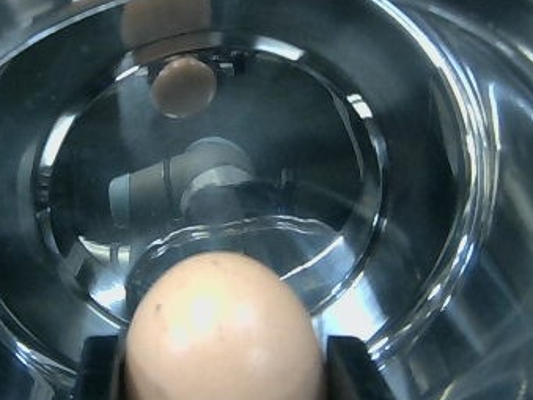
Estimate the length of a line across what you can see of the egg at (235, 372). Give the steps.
True span ≈ 3.9 cm
Opposite edges: (124, 372), (323, 372)
Apparent span = 323 − 124 = 199 px
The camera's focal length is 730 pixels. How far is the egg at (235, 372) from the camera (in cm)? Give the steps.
Distance = focal length × true span ÷ apparent span = 730 × 3.9 ÷ 199 = 14.3 cm
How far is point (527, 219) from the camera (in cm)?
23.1
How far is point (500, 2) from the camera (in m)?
0.163
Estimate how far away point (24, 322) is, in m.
0.282
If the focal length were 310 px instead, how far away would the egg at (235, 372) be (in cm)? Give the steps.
Distance = focal length × true span ÷ apparent span = 310 × 3.9 ÷ 199 = 6.1 cm
